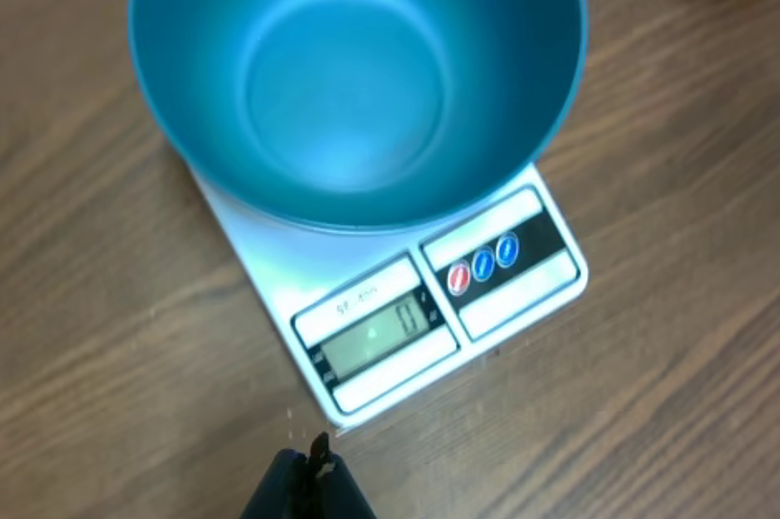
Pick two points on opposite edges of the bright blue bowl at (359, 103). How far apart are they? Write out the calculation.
Real span ~ 14.7 cm
Opposite edges: (151, 108), (566, 108)
Span in the image = 566 - 151 = 415 px
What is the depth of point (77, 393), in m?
0.272
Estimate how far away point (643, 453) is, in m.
0.275
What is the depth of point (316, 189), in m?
0.246
